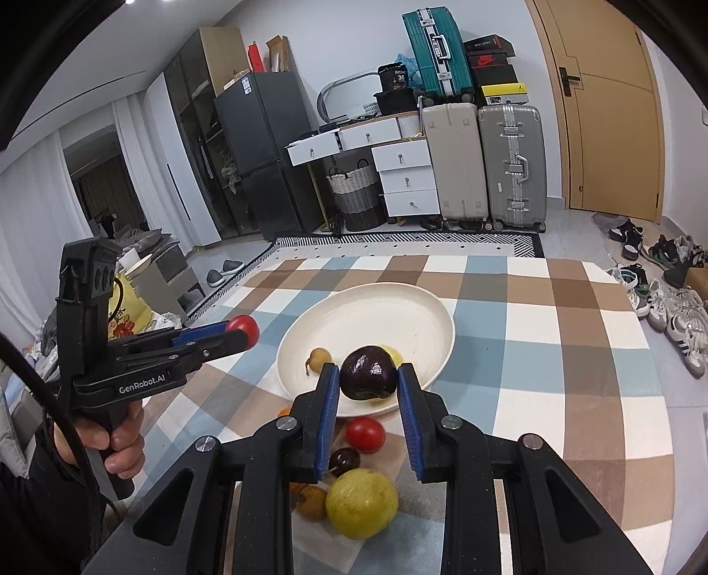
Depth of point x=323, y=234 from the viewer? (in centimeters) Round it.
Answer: It's 208 centimeters away.
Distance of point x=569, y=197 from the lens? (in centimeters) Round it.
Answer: 153 centimeters, roughly.
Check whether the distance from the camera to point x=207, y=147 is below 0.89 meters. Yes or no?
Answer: no
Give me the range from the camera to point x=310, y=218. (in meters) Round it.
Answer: 2.14 meters or so.
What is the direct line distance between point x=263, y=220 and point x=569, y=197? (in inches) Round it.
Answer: approx 103 inches
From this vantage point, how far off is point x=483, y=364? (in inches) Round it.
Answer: That's 10 inches.
